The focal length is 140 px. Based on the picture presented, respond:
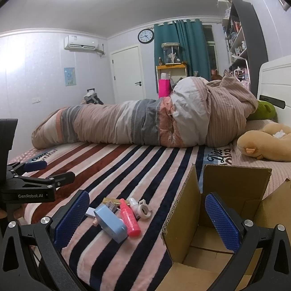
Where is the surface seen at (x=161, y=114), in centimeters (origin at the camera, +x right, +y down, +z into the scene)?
(8.1, -15.6, 67.1)

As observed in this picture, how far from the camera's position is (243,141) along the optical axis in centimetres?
40.3

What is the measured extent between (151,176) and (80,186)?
0.918 feet

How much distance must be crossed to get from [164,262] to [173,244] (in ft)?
0.429

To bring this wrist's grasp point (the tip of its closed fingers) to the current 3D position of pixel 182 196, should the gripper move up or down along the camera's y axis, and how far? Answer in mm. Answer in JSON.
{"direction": "down", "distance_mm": 22}

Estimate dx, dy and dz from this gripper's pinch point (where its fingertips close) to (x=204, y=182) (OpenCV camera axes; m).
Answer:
(0.107, 0.024, 0.106)

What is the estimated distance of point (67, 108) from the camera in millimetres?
847

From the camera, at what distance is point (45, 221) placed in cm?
6.1

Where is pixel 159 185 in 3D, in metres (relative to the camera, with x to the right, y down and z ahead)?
(0.046, 0.134, 0.452)

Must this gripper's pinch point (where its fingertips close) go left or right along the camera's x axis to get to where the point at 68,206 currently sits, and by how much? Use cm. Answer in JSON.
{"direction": "left", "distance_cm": 5.8}

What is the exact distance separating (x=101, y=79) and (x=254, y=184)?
3593 millimetres

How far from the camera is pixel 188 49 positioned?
89.74 inches

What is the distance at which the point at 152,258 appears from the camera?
21.6 centimetres

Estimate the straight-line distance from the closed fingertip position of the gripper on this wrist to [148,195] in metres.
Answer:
0.303

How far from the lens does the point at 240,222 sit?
64 mm

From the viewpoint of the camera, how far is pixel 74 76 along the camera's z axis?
2354 mm

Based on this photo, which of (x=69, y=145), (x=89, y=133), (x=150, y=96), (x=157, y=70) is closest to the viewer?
(x=89, y=133)

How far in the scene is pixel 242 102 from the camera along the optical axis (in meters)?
0.531

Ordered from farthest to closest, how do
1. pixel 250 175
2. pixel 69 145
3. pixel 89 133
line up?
1. pixel 69 145
2. pixel 89 133
3. pixel 250 175

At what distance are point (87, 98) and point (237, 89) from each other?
249.5 cm

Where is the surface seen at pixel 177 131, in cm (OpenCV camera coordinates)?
(15.3, -6.6, 65.7)

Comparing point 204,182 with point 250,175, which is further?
point 204,182

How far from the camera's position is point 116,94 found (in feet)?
11.628

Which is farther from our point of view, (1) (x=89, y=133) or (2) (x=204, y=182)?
(1) (x=89, y=133)

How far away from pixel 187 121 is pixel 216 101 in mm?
167

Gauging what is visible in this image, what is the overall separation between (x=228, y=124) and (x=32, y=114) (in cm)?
260.6
